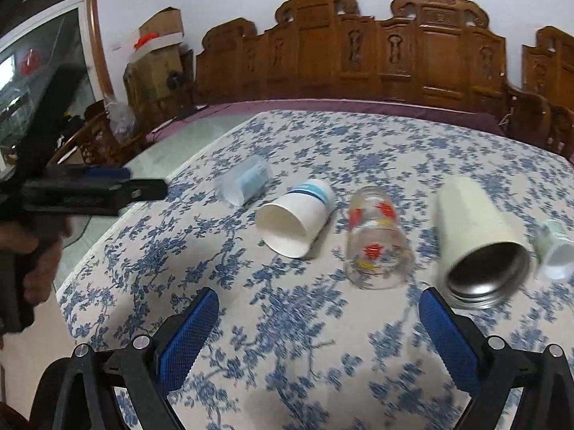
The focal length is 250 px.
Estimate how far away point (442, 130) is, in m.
0.53
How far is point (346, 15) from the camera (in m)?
1.00
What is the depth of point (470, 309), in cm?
20.1
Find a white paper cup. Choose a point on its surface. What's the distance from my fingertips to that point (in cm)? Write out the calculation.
Where the fingertips would meet: at (320, 289), depth ≈ 12.9 cm
White paper cup: at (290, 223), depth ≈ 25.9 cm
Ahead = object depth - fingertip depth = 25.9 - 12.9 = 13.0 cm
Right of the fingertips ≈ -3.1 cm
Down from the fingertips ≈ -3.4 cm
Straight-line distance = sqrt(ahead^2 + right^2 + down^2) = sqrt(13.0^2 + (-3.1)^2 + (-3.4)^2) = 13.8 cm
